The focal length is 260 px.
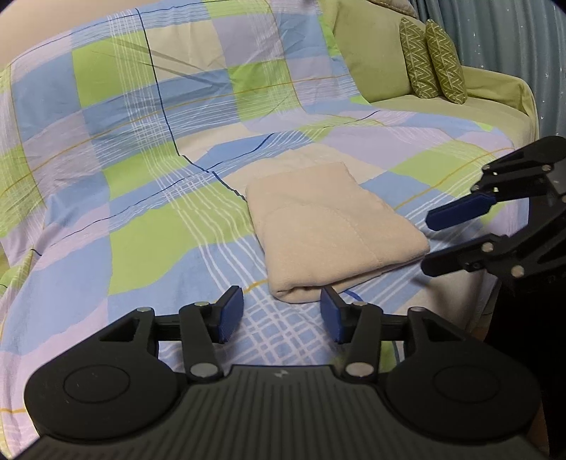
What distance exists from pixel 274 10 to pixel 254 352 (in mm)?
760

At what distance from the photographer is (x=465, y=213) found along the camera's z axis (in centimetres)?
16.6

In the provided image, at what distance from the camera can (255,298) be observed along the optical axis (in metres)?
0.173

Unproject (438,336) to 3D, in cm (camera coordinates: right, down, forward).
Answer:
(5.4, 3.6, 7.6)

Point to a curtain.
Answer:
(513, 39)

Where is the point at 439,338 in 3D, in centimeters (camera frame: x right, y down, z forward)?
(5.4, 3.6, 7.5)

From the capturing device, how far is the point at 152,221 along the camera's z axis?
0.299 meters

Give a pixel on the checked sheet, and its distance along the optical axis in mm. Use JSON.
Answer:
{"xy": [142, 198], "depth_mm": 370}

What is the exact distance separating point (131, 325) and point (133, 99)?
54.5 cm

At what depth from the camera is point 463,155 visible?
307 mm

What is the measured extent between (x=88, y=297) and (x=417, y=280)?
0.976 ft

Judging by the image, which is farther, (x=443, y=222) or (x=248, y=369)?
(x=443, y=222)

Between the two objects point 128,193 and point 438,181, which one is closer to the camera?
point 438,181

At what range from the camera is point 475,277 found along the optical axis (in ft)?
0.540

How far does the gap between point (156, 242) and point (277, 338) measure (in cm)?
18.4

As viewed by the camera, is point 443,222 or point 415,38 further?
point 415,38

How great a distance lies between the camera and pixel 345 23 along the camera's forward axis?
635mm

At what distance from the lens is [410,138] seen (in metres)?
0.365

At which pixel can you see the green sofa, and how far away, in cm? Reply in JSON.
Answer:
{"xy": [375, 64], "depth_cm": 76.2}

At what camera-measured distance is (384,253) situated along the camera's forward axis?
0.175 m
